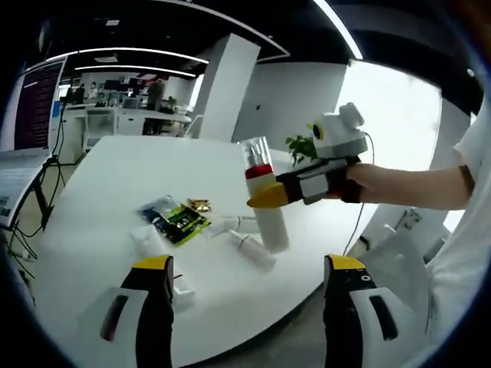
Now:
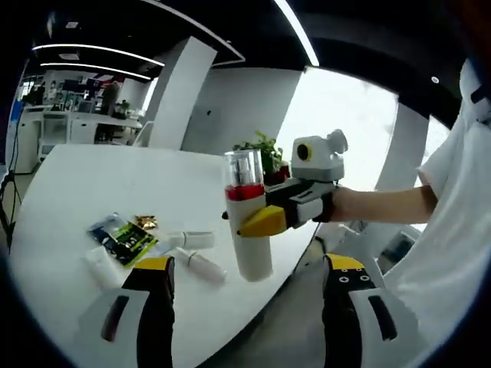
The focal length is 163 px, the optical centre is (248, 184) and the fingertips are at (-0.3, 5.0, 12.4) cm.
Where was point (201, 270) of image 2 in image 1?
[252, 253]
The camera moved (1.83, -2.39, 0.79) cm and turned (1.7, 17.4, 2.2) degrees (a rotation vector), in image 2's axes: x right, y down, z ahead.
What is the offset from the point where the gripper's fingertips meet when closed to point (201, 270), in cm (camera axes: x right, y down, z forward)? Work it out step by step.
Same point in image 1: (252, 253)
Lens distortion: too large to triangulate
Depth ≈ 29.7 cm
Right of the camera ≈ -9.9 cm
Down from the camera ≈ 18.1 cm
From the fingertips = (right, down, depth) - fingertips = (-9.9, 18.1, 29.7) - (-0.3, 5.0, 12.4) = (-9.6, 13.1, 17.3) cm
Between the fingers? no
